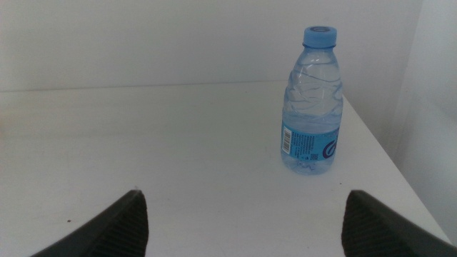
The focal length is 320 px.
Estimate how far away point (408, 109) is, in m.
0.615
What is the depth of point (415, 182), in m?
0.592
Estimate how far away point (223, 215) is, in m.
0.342
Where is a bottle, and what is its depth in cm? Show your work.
Pixel: (313, 93)
Edges: (305, 174), (321, 26)
Span in the image = sqrt((321 - 305)^2 + (174 - 26)^2) = 149 px
Real span ≈ 17.0 cm
Distance from the camera = focal length * real span / span in the image = 320 * 17.0 / 149 = 36.5 cm
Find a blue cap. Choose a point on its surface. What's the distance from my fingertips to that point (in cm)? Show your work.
Where the fingertips would meet: at (243, 217), depth ≈ 11.9 cm
Blue cap: at (319, 38), depth ≈ 30.9 cm
Ahead = object depth - fingertip depth = 30.9 - 11.9 = 19.0 cm
Right of the fingertips ≈ 8.4 cm
Down from the fingertips ≈ -12.0 cm
Straight-line distance = sqrt(ahead^2 + right^2 + down^2) = sqrt(19.0^2 + 8.4^2 + (-12.0)^2) = 24.0 cm
